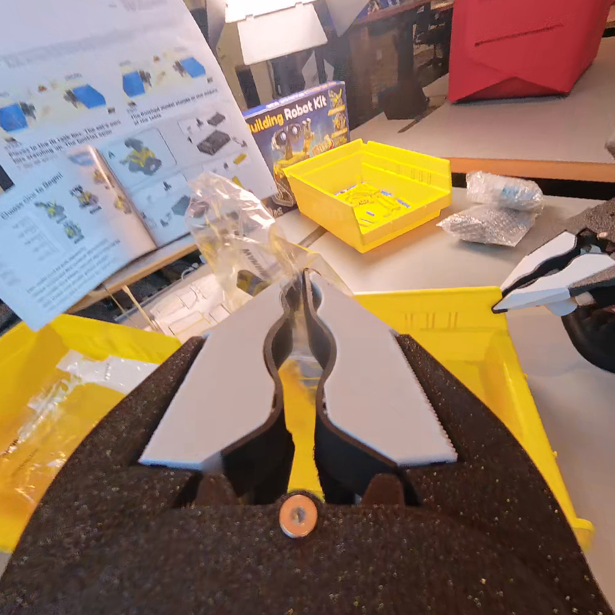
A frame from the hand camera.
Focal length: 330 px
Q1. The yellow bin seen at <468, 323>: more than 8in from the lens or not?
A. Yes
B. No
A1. A

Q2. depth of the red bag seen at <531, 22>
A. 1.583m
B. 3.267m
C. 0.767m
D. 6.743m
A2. C

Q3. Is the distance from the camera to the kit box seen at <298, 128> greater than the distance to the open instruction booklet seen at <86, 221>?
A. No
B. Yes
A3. B

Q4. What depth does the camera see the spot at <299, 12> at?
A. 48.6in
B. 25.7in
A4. B

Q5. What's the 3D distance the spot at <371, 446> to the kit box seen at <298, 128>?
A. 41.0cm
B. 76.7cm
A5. B

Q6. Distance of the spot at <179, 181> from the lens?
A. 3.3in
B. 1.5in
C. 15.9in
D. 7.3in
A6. C

